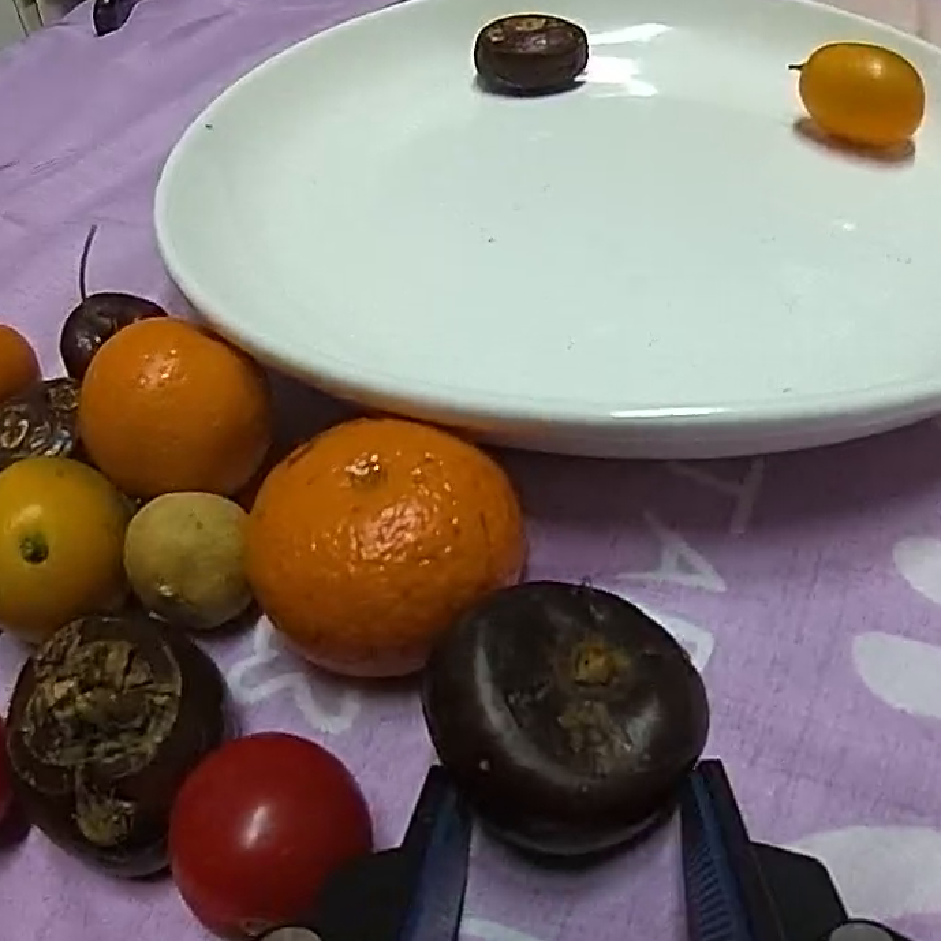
What's the dark fruit near (567, 710)'s width? 3.6 cm
Camera-to-plate range? 19.6 cm
Estimate how far the plate near (635, 261) lies from the orange fruit near (384, 526) in the physical scene. 11.1 cm
How much distance separates the camera from the orange fruit near (384, 526)? 12.1 cm
